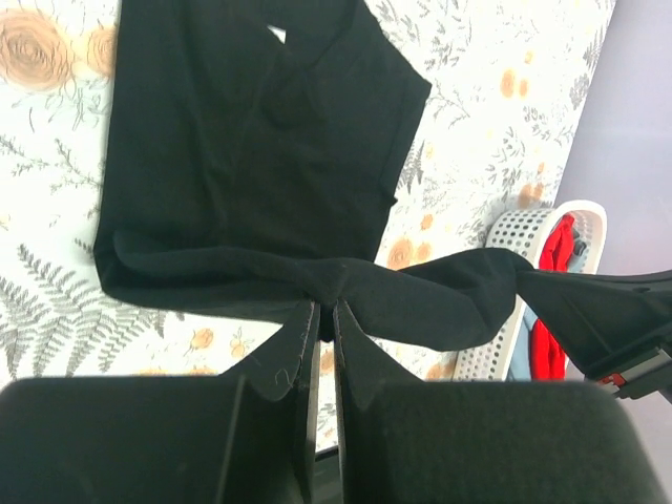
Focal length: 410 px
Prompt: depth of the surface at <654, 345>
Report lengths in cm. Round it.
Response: Looks like 25 centimeters.

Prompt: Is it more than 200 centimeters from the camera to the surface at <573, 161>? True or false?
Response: false

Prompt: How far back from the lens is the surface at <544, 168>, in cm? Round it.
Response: Estimated at 64 centimeters.

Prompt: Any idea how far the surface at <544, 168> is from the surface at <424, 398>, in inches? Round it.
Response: Estimated: 28 inches.

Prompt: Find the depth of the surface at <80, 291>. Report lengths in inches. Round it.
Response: Somewhere near 11 inches.

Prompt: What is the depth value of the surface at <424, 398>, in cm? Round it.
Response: Roughly 3 centimeters from the viewpoint.

